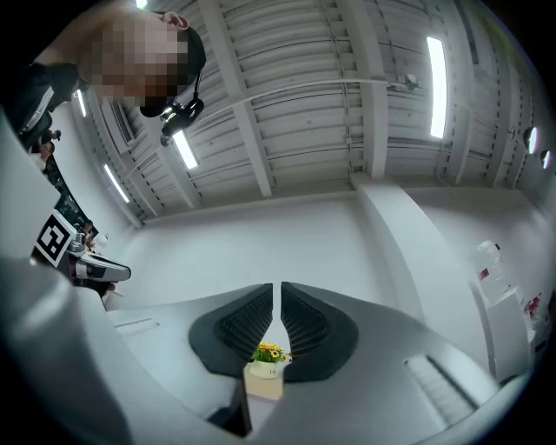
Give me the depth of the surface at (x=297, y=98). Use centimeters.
Approx. 137.0 cm.

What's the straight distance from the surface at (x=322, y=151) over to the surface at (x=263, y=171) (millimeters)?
Approx. 949 mm.

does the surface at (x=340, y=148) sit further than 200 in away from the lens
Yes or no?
No.

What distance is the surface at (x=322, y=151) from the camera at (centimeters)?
Approx. 179.8 cm.

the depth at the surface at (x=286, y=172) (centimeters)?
Approx. 210.6 cm.

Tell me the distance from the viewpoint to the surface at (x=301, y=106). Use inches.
Approx. 56.4 in.

